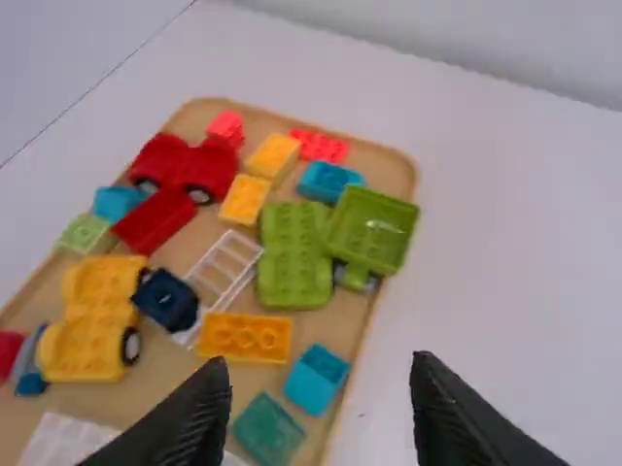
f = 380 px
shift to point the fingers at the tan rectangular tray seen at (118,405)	Left 5.6 inches / down 6.0 inches.
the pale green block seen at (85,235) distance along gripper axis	8.5 inches.
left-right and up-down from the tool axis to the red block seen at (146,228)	Left 5.7 inches / down 2.4 inches.
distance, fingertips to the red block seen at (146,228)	10.5 inches.
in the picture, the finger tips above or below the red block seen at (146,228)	Below.
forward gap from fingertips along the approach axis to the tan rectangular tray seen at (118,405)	4.6 inches.
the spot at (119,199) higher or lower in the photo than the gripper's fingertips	Higher.
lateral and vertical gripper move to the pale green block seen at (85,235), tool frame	Left 7.8 inches / down 2.6 inches.
